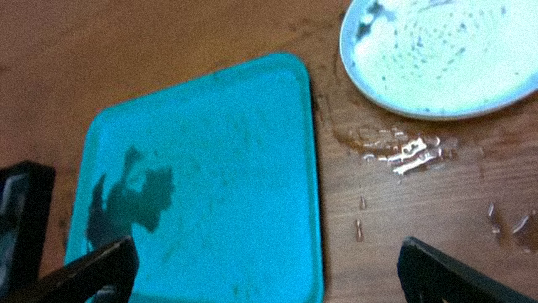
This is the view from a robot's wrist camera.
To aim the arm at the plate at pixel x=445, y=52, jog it 163 millimetres right and 50 millimetres up.
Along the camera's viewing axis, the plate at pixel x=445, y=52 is 247 millimetres out.
